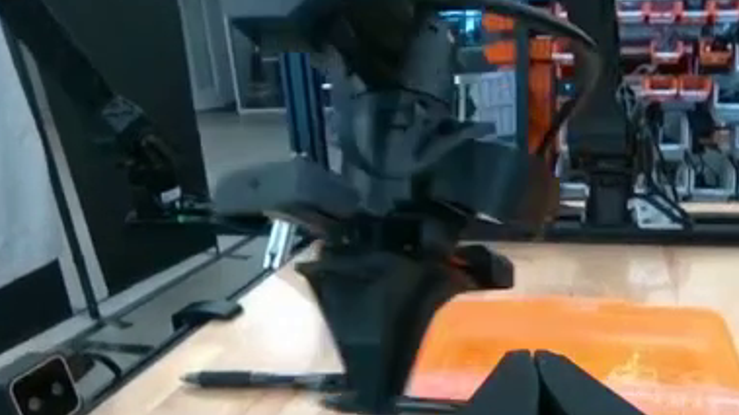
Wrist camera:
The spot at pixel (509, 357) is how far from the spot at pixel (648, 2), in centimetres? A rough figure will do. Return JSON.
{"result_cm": 234}

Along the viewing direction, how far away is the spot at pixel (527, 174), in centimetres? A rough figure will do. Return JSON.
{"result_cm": 28}

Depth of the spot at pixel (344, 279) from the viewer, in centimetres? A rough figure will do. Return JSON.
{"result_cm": 29}

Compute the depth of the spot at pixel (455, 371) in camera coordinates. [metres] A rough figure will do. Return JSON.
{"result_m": 0.46}

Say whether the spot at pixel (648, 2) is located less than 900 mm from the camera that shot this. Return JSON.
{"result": false}

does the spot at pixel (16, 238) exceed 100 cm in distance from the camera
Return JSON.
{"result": true}

